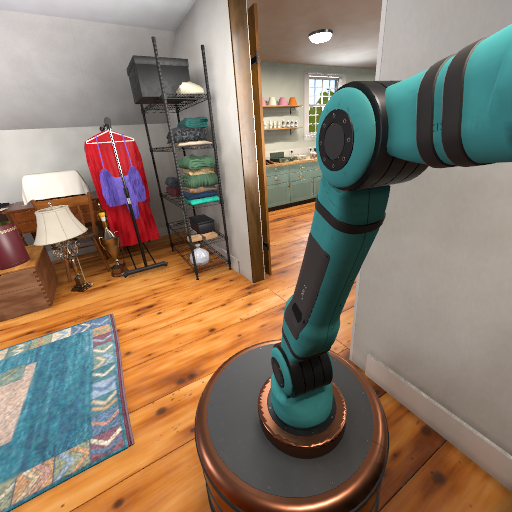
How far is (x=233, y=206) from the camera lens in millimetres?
2369

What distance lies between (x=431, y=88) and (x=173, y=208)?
3941 mm

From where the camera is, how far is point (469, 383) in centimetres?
98.5

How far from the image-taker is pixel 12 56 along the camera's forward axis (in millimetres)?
2187

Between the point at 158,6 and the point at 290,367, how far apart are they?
269.5 cm

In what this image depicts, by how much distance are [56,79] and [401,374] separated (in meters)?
3.592

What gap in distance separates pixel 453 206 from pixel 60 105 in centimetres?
352.8

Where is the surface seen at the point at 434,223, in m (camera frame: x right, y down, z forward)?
(0.634, -0.115, 0.942)

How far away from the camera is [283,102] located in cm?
457.4

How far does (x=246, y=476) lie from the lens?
2.185 feet

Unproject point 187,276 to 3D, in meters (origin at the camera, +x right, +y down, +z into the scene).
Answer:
(-0.687, 0.206, 2.662)

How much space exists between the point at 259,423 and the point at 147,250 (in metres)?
2.847

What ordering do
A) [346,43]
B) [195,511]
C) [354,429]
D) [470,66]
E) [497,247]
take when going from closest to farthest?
1. [470,66]
2. [354,429]
3. [497,247]
4. [195,511]
5. [346,43]

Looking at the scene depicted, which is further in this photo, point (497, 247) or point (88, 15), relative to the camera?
point (88, 15)

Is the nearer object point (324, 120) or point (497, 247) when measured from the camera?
point (324, 120)

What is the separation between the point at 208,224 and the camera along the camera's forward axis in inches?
106.78

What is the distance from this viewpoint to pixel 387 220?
1098 mm

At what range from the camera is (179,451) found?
1.149 m

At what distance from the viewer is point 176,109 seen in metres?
2.846

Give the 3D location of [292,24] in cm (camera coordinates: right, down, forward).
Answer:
(41.3, -262.0, 300.2)

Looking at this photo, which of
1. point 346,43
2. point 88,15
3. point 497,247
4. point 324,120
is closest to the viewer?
point 324,120

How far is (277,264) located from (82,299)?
1.854 m
